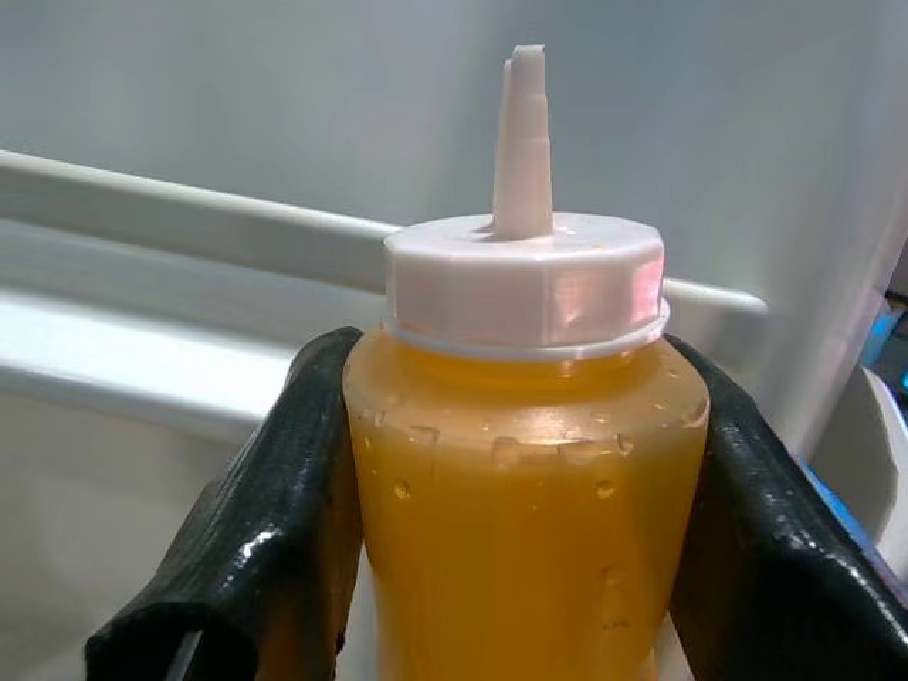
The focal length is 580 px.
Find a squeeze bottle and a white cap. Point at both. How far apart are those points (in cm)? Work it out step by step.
Squeeze bottle: pixel (528, 419), depth ≈ 5.9 cm
White cap: pixel (531, 283), depth ≈ 5.8 cm
Difference across the image ≈ 1.4 cm
Depth difference = 5.9 − 5.8 = 0.1 cm
Distance = √(difference across the image² + depth difference²) = √(1.4² + 0.1²) = 1.4 cm
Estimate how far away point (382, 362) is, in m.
0.068
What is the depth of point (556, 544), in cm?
6.1
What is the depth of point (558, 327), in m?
0.060
